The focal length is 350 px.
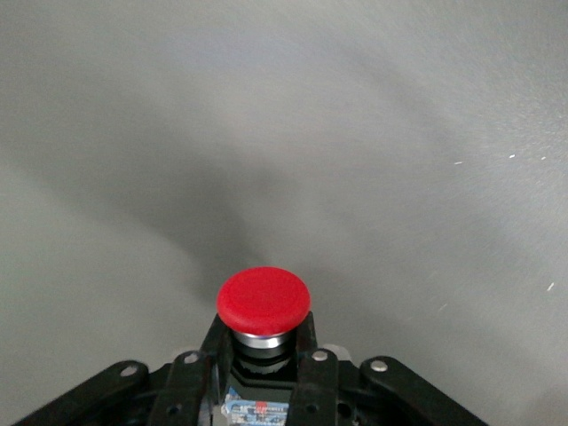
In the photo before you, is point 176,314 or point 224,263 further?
point 176,314

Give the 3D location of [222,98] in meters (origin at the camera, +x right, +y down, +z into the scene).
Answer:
(-0.033, -0.060, 0.175)

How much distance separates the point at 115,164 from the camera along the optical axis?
199 millimetres

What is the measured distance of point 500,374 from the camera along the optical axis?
22.3cm

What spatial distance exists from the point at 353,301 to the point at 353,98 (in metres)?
0.120

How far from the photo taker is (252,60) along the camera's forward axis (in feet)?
0.545

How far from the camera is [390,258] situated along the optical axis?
0.653 feet

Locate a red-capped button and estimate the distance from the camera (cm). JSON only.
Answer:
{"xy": [264, 300], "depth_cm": 13.6}

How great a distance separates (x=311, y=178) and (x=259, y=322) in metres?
0.087

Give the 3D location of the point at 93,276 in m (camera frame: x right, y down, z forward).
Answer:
(-0.134, 0.041, 0.237)

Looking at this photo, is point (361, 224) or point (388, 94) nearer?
point (388, 94)

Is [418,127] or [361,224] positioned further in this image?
[361,224]

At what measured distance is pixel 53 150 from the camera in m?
0.201

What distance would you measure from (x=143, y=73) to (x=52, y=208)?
4.36 inches

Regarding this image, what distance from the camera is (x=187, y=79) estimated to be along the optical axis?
0.174 meters

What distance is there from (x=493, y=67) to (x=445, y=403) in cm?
14.2

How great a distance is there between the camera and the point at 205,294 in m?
0.230

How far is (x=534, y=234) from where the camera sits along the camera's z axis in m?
0.182
